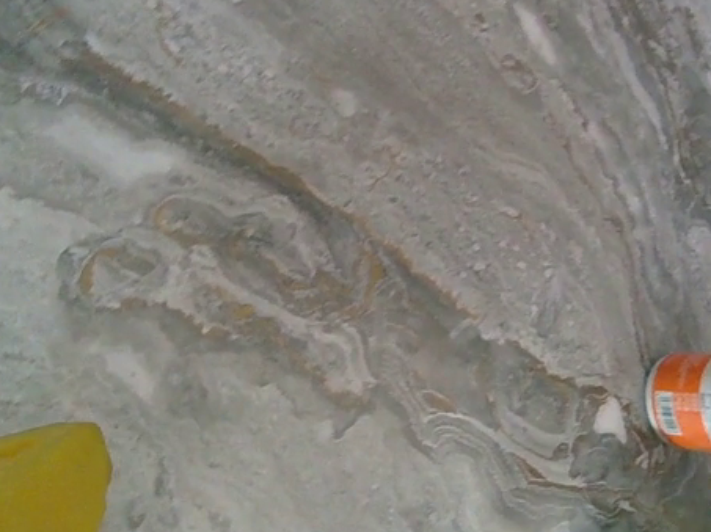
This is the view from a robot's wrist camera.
Find the distance between the spot at x=127, y=311 and the camera. [centimeters] Return JSON. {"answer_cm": 18.2}
Distance of the spot at x=542, y=422 from the lens, in centimeters? Return JSON. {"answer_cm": 25.0}
Tell me which of the spot at x=556, y=200 and the spot at x=366, y=196 sits nearer to the lens. Return JSON. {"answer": "spot at x=366, y=196"}
What is the distance between the camera and the spot at x=189, y=468, in centimeters? Return JSON. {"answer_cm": 18.5}
